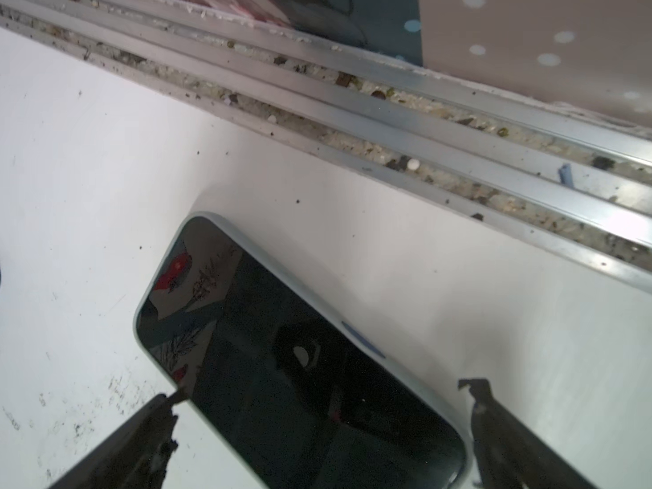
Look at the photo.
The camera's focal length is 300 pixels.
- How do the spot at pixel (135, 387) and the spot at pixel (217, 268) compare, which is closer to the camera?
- the spot at pixel (217, 268)
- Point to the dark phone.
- (294, 367)
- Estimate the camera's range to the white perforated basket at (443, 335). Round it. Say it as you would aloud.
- not in view
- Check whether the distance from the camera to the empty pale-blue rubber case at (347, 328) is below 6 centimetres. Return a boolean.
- not in frame
